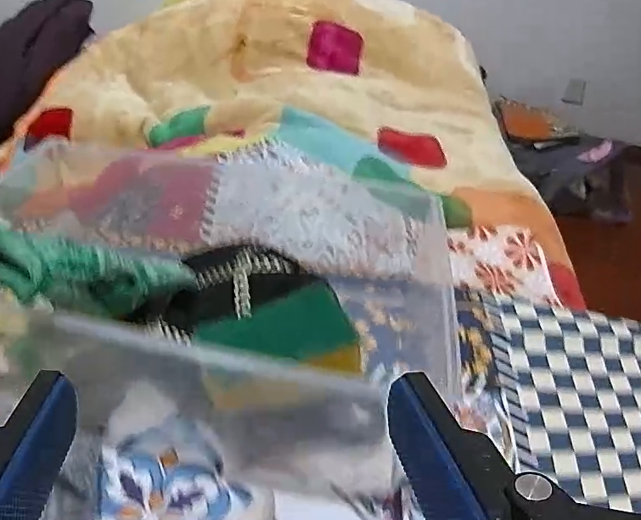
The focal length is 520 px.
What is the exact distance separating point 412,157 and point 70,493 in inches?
20.57

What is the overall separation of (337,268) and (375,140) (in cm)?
33.2

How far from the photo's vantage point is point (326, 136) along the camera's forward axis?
0.547m

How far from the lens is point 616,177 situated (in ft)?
4.546

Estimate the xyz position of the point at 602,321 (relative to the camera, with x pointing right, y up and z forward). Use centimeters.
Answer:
(19.4, -4.2, 32.1)

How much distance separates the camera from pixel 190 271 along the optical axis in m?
0.273

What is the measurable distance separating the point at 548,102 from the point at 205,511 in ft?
5.885

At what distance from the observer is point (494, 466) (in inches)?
3.29

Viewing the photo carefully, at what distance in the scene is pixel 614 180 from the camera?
1388 mm

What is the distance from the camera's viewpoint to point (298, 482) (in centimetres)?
21.4

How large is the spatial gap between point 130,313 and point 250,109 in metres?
0.437

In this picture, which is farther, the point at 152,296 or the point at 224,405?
the point at 152,296

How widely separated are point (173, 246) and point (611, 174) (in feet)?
4.722

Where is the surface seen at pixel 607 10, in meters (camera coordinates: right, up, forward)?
(0.991, 0.800, 1.416)

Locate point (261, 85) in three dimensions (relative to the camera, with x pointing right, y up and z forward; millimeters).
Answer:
(-76, 240, 692)

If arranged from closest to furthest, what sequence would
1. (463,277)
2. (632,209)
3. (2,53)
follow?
(463,277) → (2,53) → (632,209)

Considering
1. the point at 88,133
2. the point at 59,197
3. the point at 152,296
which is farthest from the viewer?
the point at 88,133

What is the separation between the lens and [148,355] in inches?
7.03

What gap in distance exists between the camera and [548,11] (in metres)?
1.439

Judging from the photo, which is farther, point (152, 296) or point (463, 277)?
point (463, 277)

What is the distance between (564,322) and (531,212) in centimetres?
22.7

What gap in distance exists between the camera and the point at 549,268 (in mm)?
460
